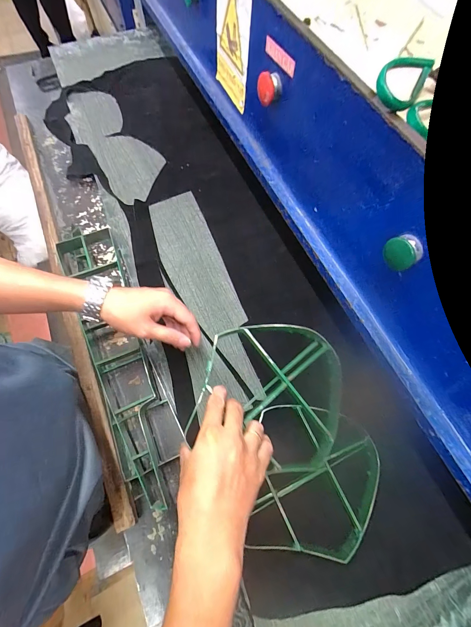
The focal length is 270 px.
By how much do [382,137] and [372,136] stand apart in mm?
17

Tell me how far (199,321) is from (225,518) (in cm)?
32.6

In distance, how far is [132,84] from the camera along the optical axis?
0.81 m

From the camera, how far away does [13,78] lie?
83.9cm

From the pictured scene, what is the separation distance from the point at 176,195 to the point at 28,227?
1443 mm

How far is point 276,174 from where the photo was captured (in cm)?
51.6

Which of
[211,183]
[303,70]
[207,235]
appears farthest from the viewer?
[211,183]

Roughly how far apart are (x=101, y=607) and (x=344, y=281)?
161.2 centimetres

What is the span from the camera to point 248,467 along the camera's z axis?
11.16 inches

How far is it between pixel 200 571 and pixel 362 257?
0.40m

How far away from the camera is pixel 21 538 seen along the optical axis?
0.20 meters

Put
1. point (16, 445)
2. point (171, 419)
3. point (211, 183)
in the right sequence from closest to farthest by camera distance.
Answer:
point (16, 445) → point (171, 419) → point (211, 183)

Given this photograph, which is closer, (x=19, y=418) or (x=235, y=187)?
(x=19, y=418)

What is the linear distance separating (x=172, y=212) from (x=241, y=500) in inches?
21.97

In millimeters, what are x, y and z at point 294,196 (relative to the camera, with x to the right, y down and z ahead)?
(104, -207, 481)

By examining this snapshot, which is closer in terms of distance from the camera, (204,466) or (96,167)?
(204,466)

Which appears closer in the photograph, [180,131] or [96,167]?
[96,167]

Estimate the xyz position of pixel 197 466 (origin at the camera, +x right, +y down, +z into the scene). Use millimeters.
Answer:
(-38, 154, 273)

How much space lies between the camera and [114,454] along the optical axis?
437 mm

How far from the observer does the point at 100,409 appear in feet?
1.50

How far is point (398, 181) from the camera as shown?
29.8cm

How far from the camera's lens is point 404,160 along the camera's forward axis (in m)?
0.28

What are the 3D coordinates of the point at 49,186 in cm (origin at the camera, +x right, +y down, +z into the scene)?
(-44.7, -30.5, 65.5)
